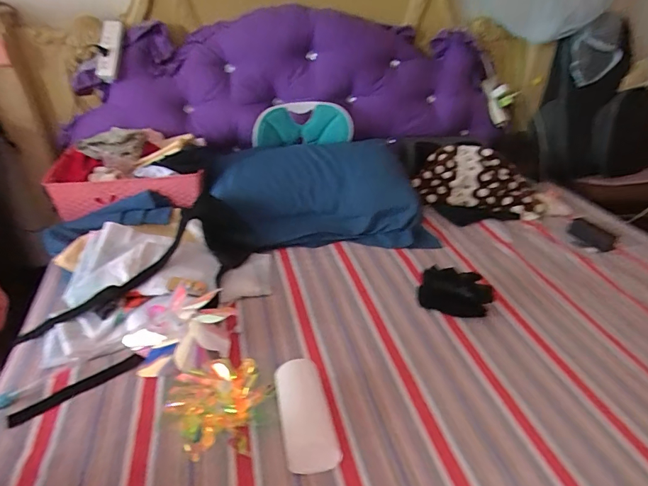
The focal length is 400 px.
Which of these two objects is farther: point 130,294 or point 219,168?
point 219,168

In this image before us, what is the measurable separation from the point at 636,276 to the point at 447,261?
48.4 cm

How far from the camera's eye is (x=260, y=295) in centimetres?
98.2

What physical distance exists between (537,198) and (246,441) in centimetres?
122.1

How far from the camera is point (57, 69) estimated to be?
1225 mm

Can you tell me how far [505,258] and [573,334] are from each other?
0.301 m

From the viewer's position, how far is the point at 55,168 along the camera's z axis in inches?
43.04

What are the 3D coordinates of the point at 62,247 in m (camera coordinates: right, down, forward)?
(-0.669, 0.012, 1.023)

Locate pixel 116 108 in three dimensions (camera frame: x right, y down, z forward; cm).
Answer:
(-65.0, -42.1, 125.3)

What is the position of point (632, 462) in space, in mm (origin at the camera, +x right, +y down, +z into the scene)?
(511, 363, 661)

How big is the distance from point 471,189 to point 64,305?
1214 mm

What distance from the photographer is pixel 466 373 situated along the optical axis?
0.794 metres

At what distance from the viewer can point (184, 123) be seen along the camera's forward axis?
130.9 centimetres

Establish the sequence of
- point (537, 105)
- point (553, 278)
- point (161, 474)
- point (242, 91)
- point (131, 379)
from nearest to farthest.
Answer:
point (161, 474) → point (131, 379) → point (553, 278) → point (242, 91) → point (537, 105)

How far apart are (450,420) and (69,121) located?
1370 mm

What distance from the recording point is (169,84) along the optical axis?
1.256 m

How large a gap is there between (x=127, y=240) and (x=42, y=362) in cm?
32.3

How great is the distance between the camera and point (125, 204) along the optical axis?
1.080m

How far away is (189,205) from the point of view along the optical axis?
1.104 metres

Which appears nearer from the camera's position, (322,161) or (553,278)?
(553,278)

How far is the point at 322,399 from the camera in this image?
695mm

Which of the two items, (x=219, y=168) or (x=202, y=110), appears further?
(x=202, y=110)

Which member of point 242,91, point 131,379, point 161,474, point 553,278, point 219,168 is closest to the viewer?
point 161,474
